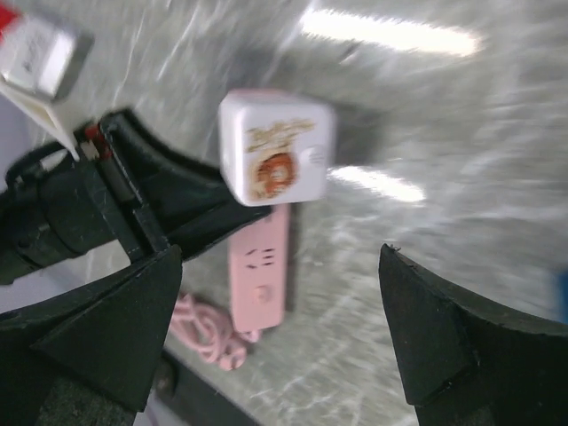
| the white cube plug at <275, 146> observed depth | 0.19 meters |
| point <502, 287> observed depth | 0.22 meters |
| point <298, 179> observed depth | 0.20 meters |
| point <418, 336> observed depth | 0.10 meters |
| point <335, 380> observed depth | 0.32 meters |
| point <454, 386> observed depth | 0.08 meters |
